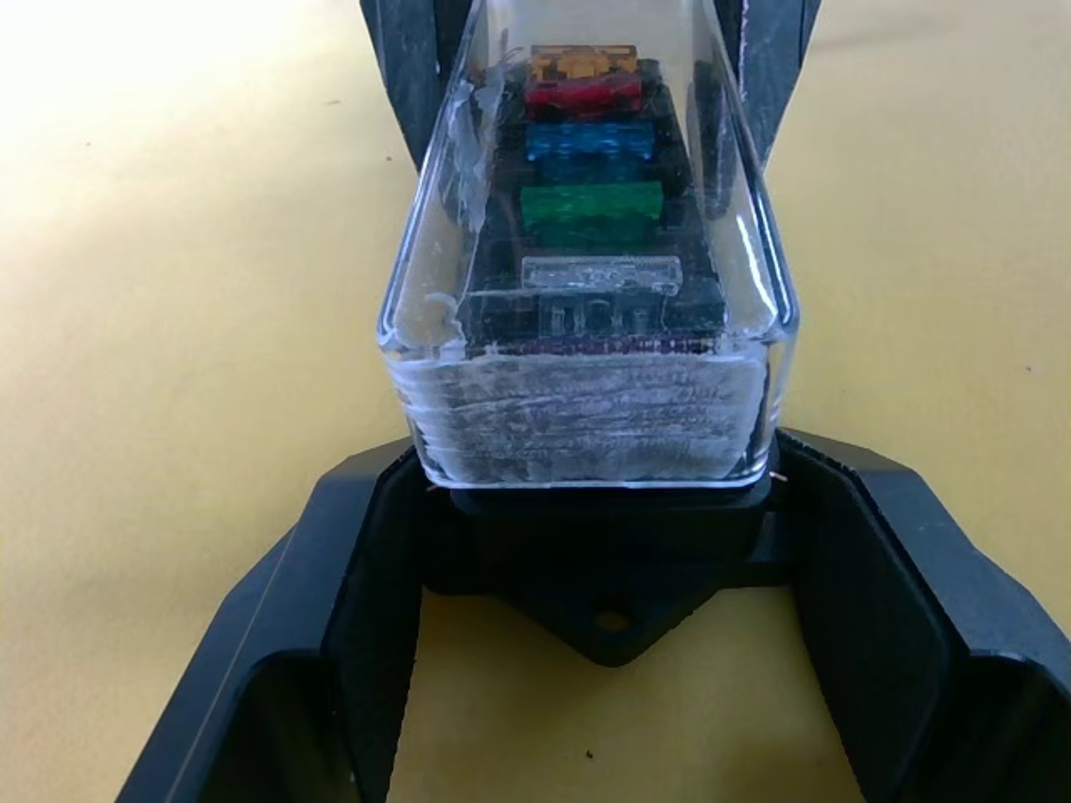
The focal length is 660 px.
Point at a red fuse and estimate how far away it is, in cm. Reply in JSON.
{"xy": [571, 99], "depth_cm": 10.3}
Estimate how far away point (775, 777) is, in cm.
7.9
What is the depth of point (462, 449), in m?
0.078
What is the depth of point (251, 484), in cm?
11.3
